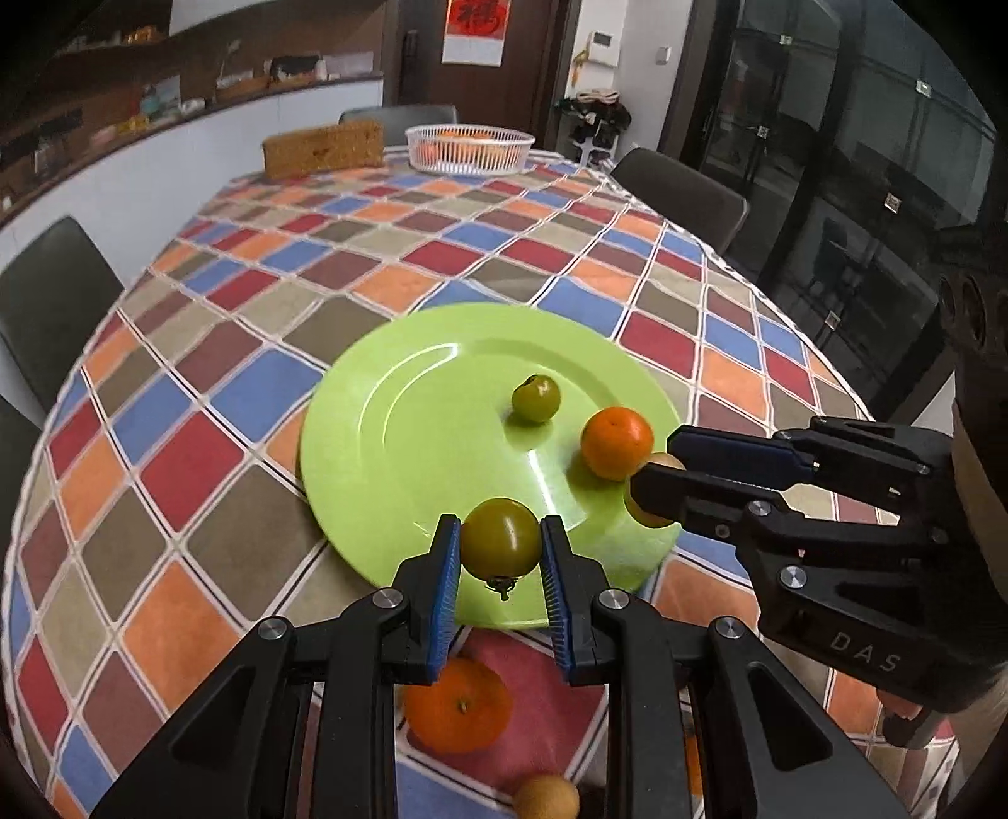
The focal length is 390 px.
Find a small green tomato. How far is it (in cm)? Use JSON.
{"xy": [536, 399], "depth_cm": 21.5}
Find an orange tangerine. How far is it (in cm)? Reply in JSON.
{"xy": [616, 443], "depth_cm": 18.9}
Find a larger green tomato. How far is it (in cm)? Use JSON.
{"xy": [501, 537], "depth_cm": 10.7}
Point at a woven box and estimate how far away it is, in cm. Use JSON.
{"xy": [323, 148], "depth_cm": 56.2}
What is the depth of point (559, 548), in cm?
10.0
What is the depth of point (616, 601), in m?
0.076
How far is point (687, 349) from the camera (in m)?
0.314
